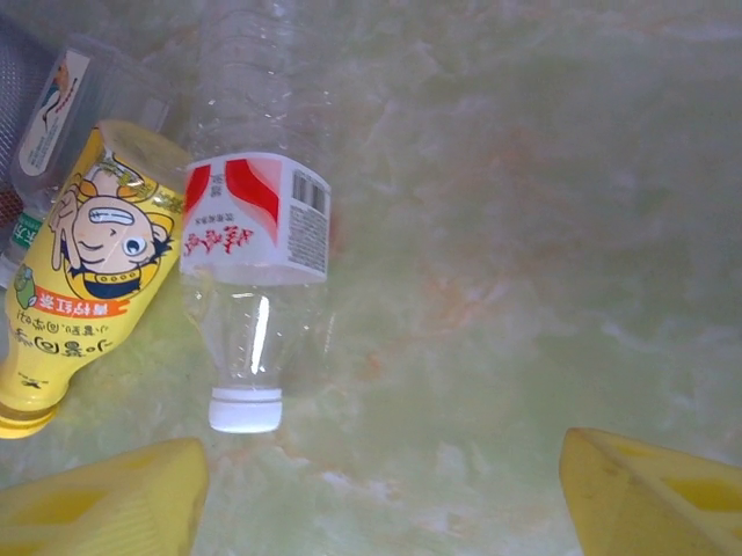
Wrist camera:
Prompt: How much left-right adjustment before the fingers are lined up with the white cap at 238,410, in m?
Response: 0.060 m to the left to line up with the white cap at 238,410.

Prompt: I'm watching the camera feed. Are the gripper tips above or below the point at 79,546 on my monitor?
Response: The gripper tips appear above the point at 79,546 in the shot.

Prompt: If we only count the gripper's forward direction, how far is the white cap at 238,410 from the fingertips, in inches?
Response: Still 3.3 in.

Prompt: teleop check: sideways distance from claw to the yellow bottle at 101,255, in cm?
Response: Close to 13.6 cm to the left.

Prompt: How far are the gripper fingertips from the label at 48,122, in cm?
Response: I'd put it at 28.9 cm.

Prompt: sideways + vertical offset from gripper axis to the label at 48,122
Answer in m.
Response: Aligning the claw with the label at 48,122 in the end effector's frame takes 0.195 m to the left and 0.046 m up.

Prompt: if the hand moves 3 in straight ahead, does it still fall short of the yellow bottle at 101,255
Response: Yes

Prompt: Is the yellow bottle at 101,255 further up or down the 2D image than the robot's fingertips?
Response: In the 2D image, the yellow bottle at 101,255 appears further up.

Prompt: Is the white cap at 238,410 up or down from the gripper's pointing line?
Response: To aim directly at the white cap at 238,410, the end effector must shift, in its own frame, down.

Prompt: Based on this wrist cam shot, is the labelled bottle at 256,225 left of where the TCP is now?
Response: Yes

